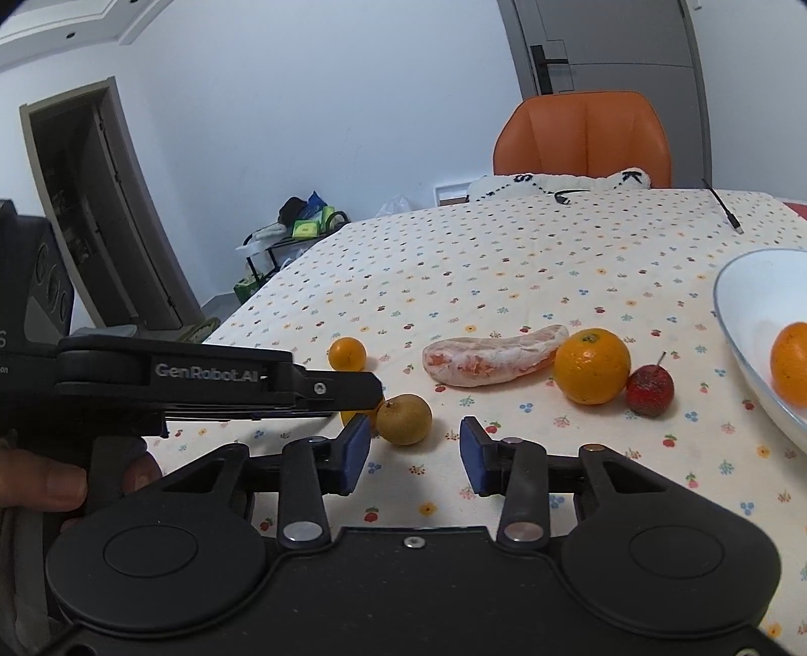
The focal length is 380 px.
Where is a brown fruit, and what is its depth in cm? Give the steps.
Location: (404, 418)
Opposite edges: (404, 394), (404, 445)
Apparent size = 445 - 394 = 51 px
Physical size ~ 2.5 cm
Distance from the camera = focal length * physical size / apparent size = 380 * 2.5 / 51 = 18.6 cm
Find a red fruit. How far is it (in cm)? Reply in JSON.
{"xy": [648, 390], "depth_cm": 15.2}
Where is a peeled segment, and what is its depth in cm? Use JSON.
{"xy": [460, 361], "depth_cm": 20.4}
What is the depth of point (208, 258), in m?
2.432
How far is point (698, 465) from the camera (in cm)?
12.5
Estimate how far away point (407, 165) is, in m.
1.730
